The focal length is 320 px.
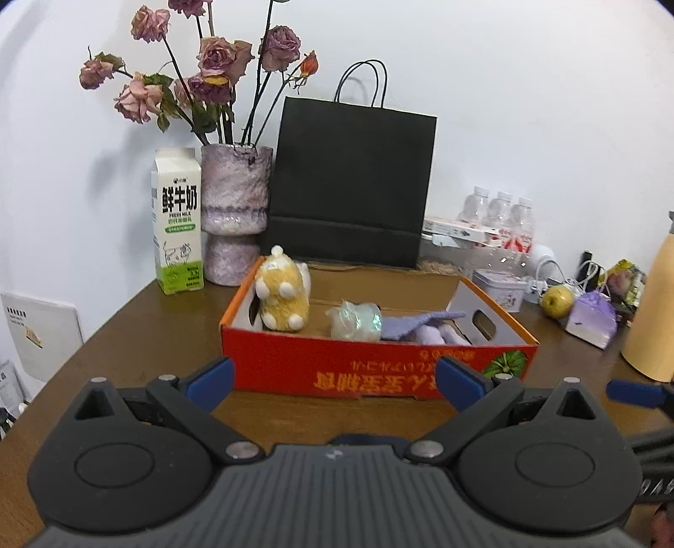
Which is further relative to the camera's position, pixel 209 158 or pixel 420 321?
pixel 209 158

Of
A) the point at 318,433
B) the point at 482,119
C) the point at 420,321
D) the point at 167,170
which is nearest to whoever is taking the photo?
the point at 318,433

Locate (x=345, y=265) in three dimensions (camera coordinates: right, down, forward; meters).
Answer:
(0.015, -0.024, 0.476)

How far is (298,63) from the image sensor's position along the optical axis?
493 millimetres

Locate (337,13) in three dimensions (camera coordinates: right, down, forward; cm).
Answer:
(0.5, -53.4, 45.8)

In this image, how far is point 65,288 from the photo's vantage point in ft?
1.998

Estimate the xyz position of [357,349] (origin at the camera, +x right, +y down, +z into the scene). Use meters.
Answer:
(0.019, 0.059, 0.266)

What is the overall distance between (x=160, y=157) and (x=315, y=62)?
0.272 meters

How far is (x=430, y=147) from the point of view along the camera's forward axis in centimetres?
45.5

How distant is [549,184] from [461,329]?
46.9 cm

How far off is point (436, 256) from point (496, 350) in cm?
29.0

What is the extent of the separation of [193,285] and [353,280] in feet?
0.864

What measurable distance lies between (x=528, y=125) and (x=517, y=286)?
1.229 feet

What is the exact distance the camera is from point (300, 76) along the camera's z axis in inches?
12.74

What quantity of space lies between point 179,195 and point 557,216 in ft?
2.690

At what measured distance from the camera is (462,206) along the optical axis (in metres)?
0.614

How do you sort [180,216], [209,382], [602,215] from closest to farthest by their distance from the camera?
[209,382] < [180,216] < [602,215]

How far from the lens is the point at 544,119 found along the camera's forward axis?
546mm

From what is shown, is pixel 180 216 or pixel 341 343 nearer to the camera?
pixel 341 343

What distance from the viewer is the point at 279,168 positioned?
0.466 m

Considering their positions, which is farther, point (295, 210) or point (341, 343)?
point (295, 210)

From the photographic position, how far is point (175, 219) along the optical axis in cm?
43.1

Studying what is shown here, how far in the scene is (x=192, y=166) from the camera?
430mm
